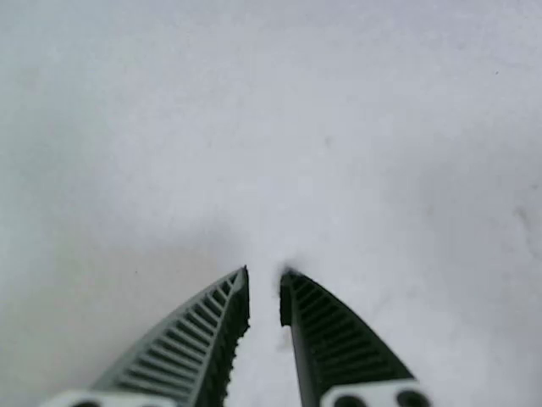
Operator: Where along the depth axis is pixel column 372, row 147, counting from the camera? (Unit: cm)
Robot: 18.1 cm
Operator: Where along the depth axis is pixel column 116, row 271, counting from the camera? (Unit: cm)
Robot: 16.0 cm
Operator: Where along the depth axis is pixel column 123, row 120, counting from the camera? (Unit: cm)
Robot: 17.9 cm
